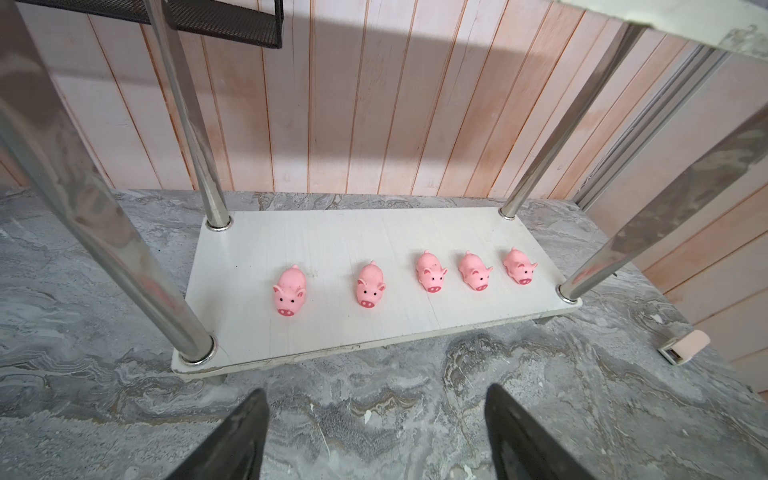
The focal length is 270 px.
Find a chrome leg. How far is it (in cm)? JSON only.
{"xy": [100, 221], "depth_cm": 12.9}
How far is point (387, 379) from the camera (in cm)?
32.5
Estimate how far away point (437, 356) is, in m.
0.354
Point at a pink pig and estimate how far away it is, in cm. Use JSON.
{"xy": [289, 289], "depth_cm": 27.5}
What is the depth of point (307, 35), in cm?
37.2
